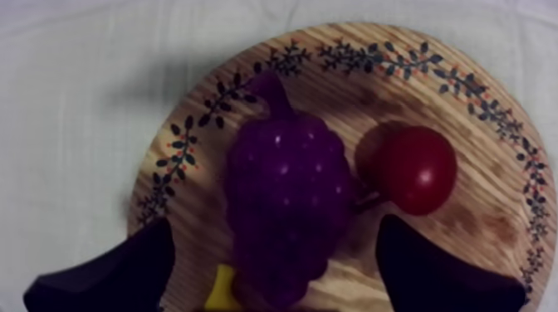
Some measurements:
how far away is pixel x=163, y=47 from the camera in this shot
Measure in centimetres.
about 19.2cm
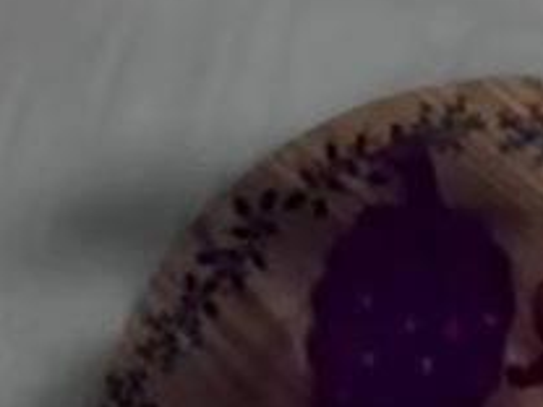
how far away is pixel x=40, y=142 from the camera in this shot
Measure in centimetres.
about 39.7cm
